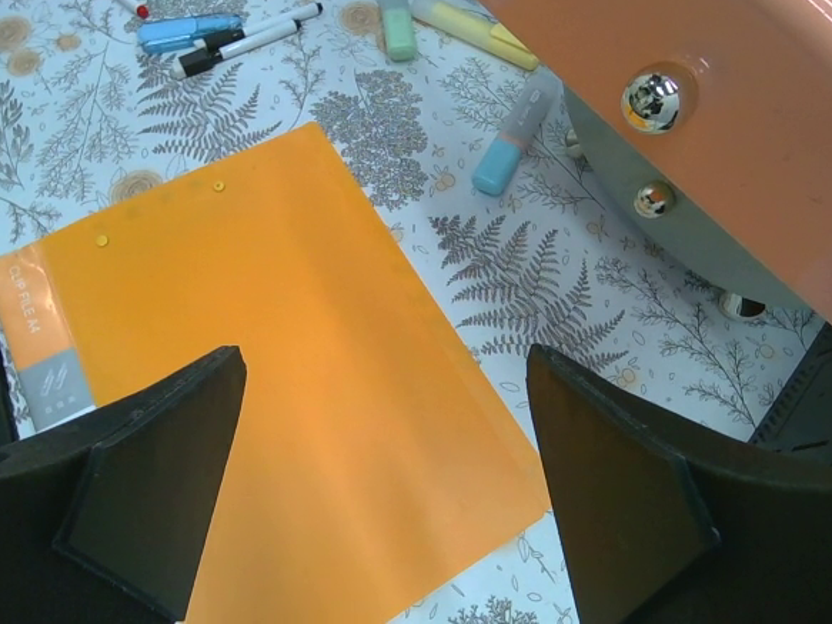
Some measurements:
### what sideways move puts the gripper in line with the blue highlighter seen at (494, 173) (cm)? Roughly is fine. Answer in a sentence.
Compared with the fingertips, the blue highlighter seen at (494, 173) sits off to the side by 7cm to the right.

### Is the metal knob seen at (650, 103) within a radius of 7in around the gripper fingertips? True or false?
True.

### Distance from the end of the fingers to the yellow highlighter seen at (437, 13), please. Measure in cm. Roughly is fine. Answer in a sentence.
The yellow highlighter seen at (437, 13) is located 40cm from the end effector's fingertips.

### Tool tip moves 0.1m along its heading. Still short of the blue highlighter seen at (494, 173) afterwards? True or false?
True.

